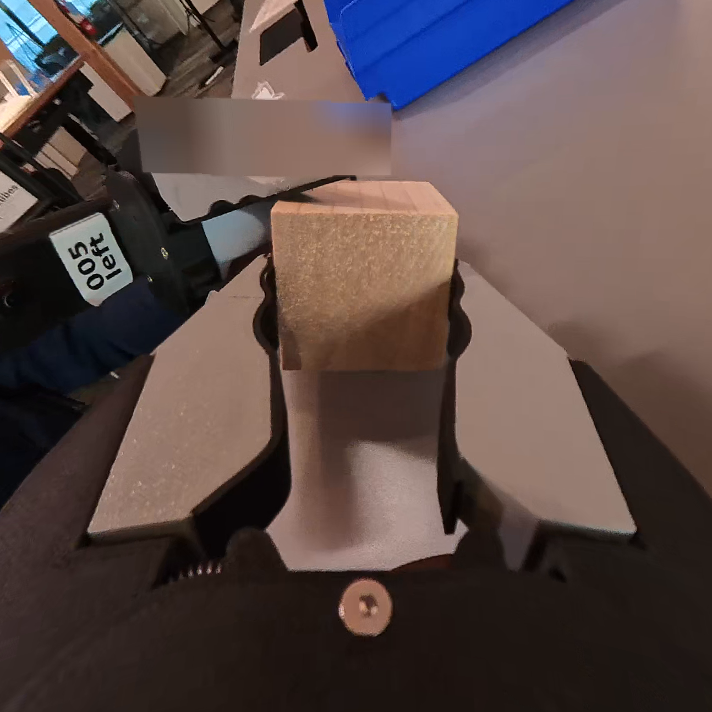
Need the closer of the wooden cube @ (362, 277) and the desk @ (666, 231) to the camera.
The wooden cube.

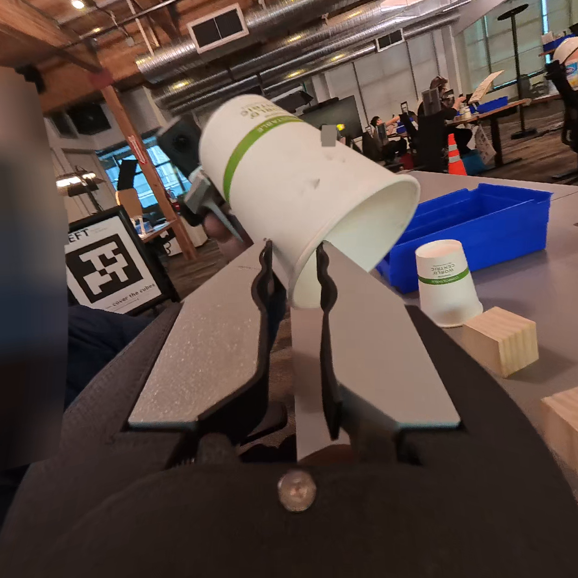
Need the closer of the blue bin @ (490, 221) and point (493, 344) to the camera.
Point (493, 344).

